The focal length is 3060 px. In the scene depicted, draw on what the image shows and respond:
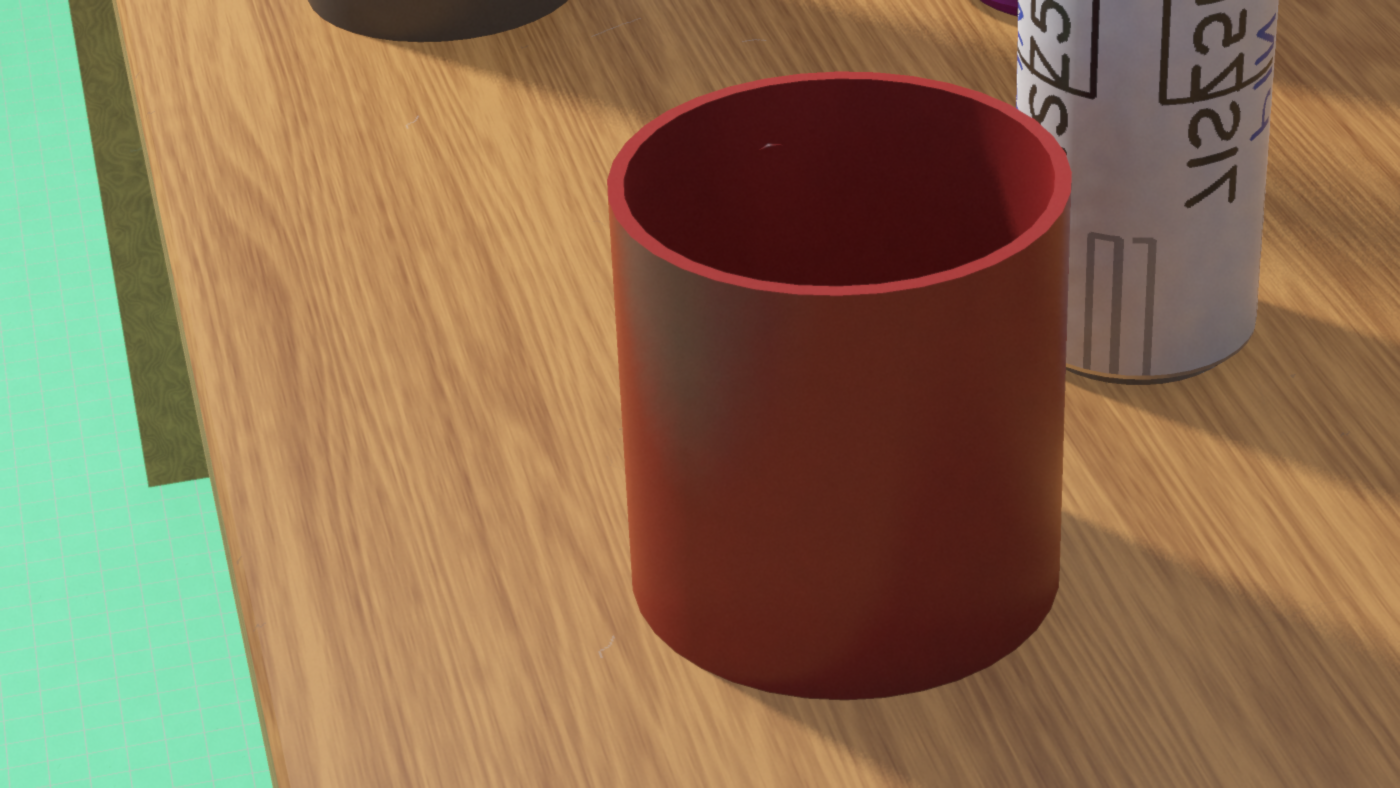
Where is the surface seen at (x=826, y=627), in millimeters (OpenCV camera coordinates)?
(23, 43, 562)

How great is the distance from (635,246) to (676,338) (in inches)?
0.70

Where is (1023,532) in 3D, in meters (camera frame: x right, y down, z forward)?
(0.060, 0.026, 0.568)

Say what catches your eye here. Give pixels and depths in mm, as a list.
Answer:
- mug (842, 411): 536 mm

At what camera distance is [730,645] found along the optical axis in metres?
0.571

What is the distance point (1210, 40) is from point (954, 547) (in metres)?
0.125

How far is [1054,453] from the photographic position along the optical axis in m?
0.571

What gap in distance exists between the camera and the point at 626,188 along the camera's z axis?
0.565m

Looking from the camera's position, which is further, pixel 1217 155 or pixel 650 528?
pixel 1217 155

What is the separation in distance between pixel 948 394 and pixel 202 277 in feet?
0.778

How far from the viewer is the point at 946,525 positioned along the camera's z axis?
553 mm

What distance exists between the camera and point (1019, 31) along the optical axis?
63.5cm

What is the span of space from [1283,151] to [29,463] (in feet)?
4.000

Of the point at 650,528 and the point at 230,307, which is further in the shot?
the point at 230,307

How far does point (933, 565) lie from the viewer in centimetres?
55.7

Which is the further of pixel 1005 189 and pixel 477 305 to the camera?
pixel 477 305

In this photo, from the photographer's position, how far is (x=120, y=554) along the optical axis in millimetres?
1747

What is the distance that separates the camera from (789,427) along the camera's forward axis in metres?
0.539
